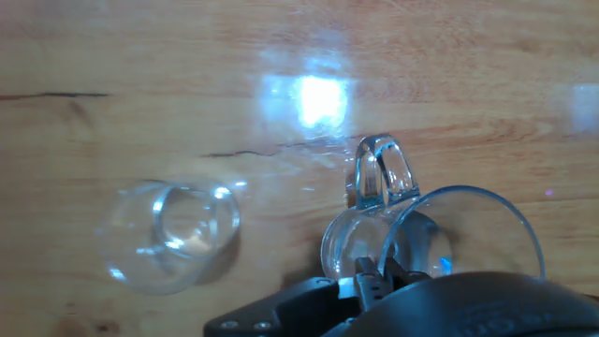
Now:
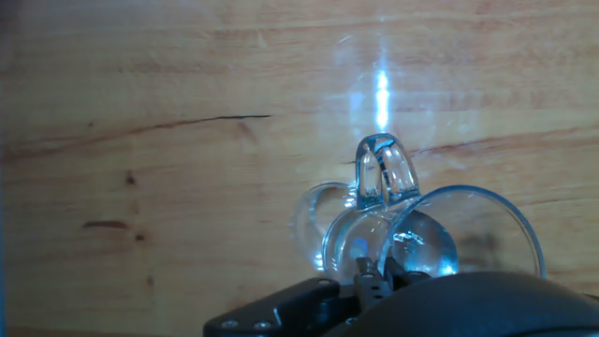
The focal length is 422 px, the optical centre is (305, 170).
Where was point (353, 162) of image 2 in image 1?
[210, 155]
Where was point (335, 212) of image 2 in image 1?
[190, 215]
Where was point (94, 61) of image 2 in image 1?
out of view
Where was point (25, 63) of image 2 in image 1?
out of view
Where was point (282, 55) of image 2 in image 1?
[126, 21]
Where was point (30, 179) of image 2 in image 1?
out of view
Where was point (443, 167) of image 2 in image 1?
[312, 164]
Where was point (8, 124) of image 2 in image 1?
out of view
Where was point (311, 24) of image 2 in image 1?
out of view
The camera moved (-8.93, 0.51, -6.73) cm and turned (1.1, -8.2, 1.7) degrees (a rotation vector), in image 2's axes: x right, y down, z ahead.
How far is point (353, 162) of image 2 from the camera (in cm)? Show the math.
Match in image 1: (210, 155)
Lens distortion: small
Without the rotation = (210, 155) rotated by (-1.1, 8.2, -1.7) degrees = (272, 165)
Parallax in x = 272 − 353 = -81 px
Pixels from centre = 272 − 305 = -33 px
Depth = (focal length × move right − pixels from centre × move ahead) / parallax = (422 × (-8.93) − (-33) × (-6.73)) / (-81) = (-3768.46 − 222.09) / (-81) = -3990.55 / (-81) = 49.3 cm
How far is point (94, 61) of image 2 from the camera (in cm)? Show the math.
Match in image 1: out of view, so can't triangulate
Depth by eye ≈ 54.0 cm
